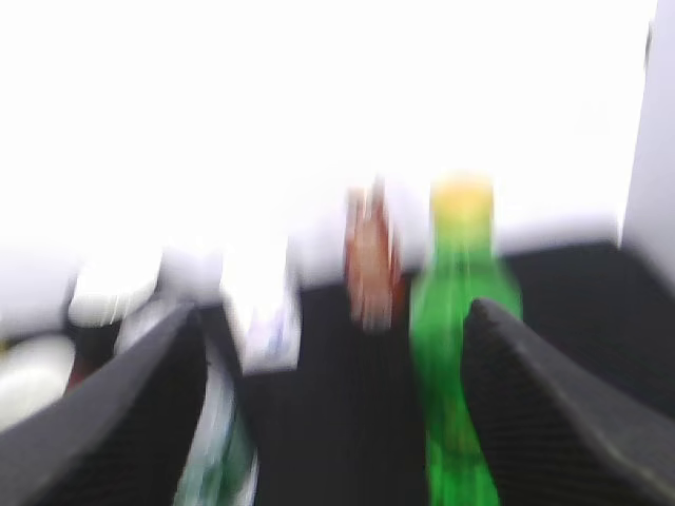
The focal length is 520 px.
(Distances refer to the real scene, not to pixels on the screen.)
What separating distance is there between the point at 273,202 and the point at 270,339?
0.440ft

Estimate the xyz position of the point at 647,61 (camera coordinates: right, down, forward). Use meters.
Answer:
(0.266, -0.149, 0.451)

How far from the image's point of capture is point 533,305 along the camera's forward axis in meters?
0.448

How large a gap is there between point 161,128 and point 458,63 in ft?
0.854

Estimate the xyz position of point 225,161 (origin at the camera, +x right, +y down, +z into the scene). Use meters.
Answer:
(-0.105, -0.066, 0.472)

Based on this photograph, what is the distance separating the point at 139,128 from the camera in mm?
451

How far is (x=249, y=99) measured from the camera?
441 millimetres

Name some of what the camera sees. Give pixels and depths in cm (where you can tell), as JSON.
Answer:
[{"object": "cestbon", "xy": [216, 443], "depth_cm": 27.7}, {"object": "green bottle", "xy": [454, 348]}]

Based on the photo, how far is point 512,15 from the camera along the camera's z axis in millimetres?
423

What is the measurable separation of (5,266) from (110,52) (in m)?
0.258

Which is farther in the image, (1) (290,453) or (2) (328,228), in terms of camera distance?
(2) (328,228)

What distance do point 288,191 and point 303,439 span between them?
0.743 feet

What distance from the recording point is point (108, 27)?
40.8 centimetres

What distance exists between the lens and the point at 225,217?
0.505 meters

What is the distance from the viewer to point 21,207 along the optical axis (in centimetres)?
49.1

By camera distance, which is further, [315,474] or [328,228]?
[328,228]

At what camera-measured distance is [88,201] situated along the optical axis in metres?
0.490
